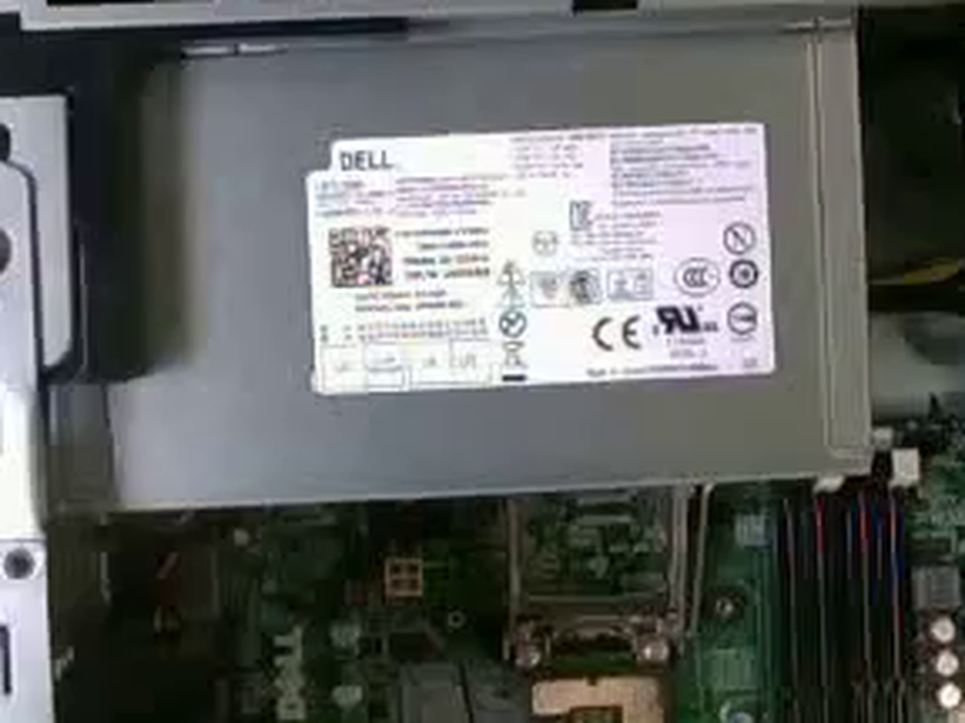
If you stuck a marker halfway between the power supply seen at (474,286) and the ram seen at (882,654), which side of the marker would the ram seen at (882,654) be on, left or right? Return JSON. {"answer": "right"}
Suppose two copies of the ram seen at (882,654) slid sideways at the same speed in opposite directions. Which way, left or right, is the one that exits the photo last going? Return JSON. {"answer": "left"}
